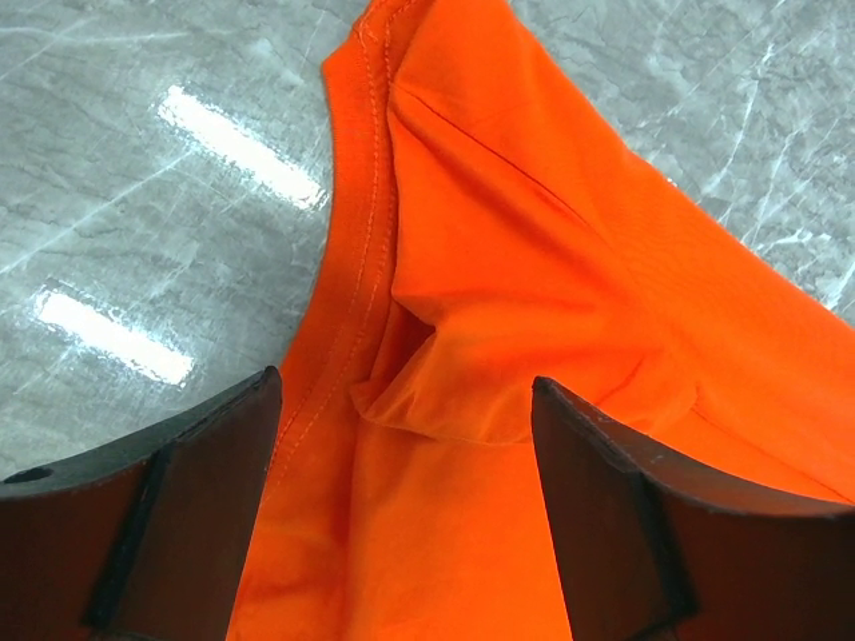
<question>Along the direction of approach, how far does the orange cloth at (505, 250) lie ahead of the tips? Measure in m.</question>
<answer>0.096 m</answer>
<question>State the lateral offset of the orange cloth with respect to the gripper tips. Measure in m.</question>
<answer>Right: 0.041 m</answer>
